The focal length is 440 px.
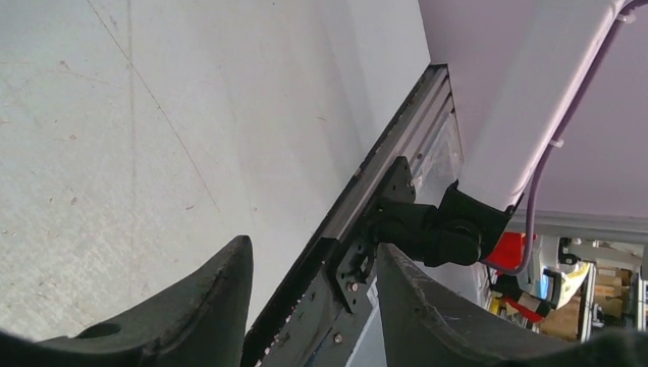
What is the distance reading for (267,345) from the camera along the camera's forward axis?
1.177 feet

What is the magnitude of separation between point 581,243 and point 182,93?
4.377 feet

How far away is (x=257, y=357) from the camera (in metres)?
0.35

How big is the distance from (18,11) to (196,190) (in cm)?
13.6

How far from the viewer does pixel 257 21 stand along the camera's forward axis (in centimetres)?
33.8

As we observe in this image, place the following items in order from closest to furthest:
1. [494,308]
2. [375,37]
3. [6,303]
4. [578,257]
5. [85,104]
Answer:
[6,303], [85,104], [375,37], [494,308], [578,257]

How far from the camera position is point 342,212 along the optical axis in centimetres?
44.9

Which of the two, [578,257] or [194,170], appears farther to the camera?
[578,257]

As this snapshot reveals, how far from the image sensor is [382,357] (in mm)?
538

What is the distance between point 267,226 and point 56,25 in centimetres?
19.9

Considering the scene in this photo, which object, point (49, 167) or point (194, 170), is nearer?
point (49, 167)

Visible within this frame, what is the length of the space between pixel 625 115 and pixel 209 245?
1.953 ft

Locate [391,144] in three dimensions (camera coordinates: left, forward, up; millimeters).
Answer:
(-82, 535, 47)

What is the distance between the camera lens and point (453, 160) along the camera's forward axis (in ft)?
2.37

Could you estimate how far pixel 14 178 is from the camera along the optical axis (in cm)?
20.4

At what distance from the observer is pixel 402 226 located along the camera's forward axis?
0.46 meters

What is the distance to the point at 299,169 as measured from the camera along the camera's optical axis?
38.8cm

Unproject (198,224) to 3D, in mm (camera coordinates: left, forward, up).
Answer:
(86, 296, -28)

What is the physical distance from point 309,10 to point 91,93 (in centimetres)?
21.9

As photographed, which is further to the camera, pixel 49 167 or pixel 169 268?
pixel 169 268

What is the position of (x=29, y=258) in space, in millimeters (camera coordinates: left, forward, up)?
(144, 210, -37)

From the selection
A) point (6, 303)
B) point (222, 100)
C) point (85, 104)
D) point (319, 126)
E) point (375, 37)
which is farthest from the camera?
point (375, 37)

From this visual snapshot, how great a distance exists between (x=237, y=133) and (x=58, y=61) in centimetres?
12.9
